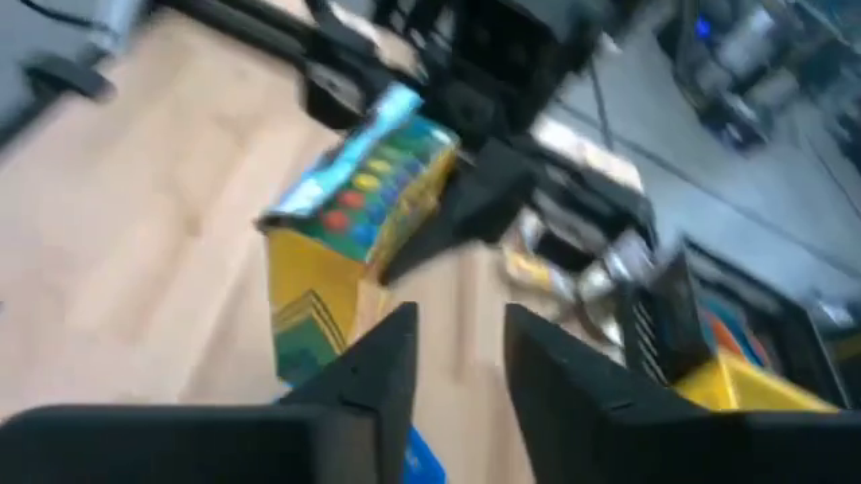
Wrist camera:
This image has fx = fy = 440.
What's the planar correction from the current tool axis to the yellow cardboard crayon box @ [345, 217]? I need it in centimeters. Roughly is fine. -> Left: 3cm / up: 2cm
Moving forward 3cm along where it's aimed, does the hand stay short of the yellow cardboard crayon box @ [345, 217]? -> No
